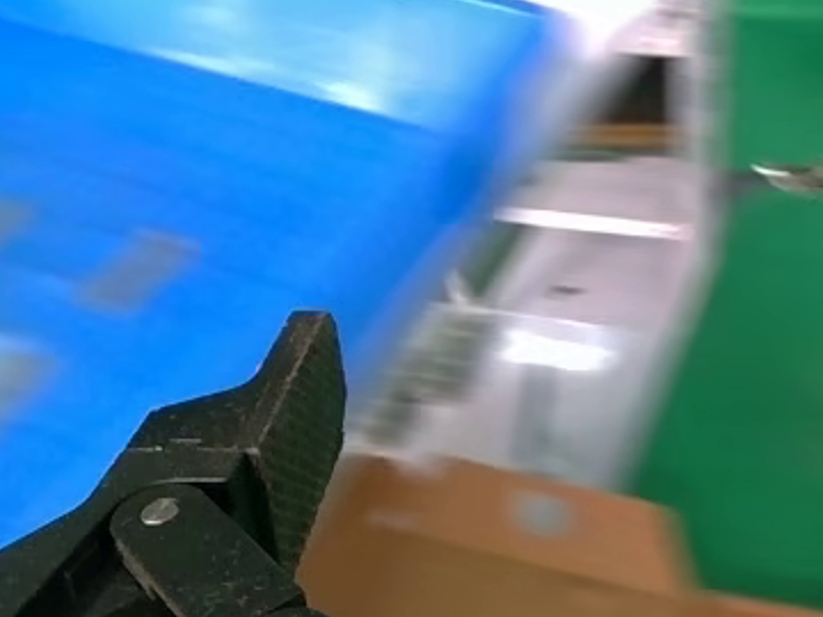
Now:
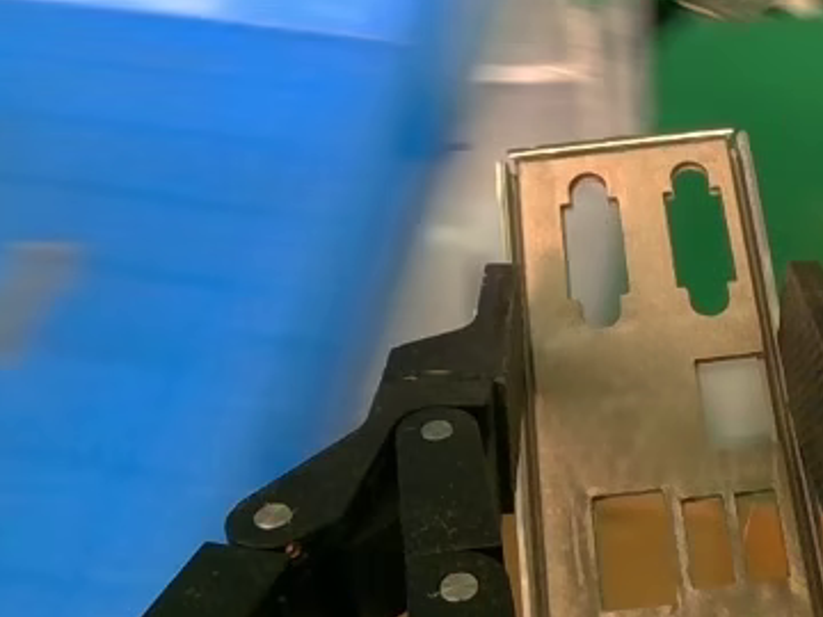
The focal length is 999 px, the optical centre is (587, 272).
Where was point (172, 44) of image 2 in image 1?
[305, 119]
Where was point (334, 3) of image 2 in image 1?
[434, 106]
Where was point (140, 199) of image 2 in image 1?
[254, 223]
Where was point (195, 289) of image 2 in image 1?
[279, 291]
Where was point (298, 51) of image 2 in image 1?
[399, 138]
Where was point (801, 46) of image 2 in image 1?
out of view
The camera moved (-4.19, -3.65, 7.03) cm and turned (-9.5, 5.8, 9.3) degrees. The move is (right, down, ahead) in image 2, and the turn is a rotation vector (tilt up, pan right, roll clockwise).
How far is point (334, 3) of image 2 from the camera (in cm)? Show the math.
In image 1: (434, 106)
Lens distortion: small
Corrected for the turn = (434, 106) rotated by (9.5, -5.8, -9.3) degrees = (279, -38)
Disparity in x = 279 - 334 = -55 px
Pixels from centre = 279 - 587 = -308 px
Depth = (focal length × move right - pixels from centre × move ahead) / disparity = (999 × (-4.19) - (-308) × 7.03) / (-55) = (-4185.81 - (-2165.24)) / (-55) = -2020.57 / (-55) = 36.7 cm
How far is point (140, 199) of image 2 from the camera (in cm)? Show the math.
In image 1: (254, 223)
Lens distortion: small
Corrected for the turn = (254, 223) rotated by (9.5, -5.8, -9.3) degrees = (113, 116)
Disparity in y = 116 - 199 = -83 px
Pixels from centre = 116 - 272 = -156 px
Depth = (focal length × move down - pixels from centre × move ahead) / disparity = (999 × (-3.65) - (-156) × 7.03) / (-83) = (-3646.35 - (-1096.68)) / (-83) = -2549.67 / (-83) = 30.7 cm
